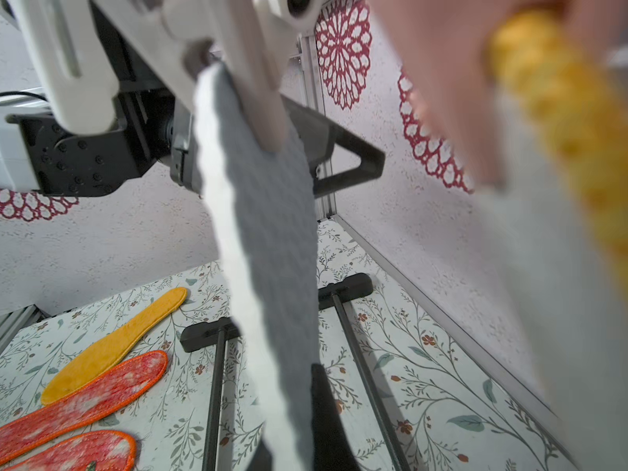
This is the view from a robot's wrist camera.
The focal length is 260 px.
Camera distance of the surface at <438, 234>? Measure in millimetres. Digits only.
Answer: 386
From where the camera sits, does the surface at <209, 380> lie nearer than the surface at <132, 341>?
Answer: yes
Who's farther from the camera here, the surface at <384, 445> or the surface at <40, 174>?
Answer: surface at <384, 445>
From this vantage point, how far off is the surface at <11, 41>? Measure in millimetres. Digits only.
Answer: 405
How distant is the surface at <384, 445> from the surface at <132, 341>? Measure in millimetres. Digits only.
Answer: 413
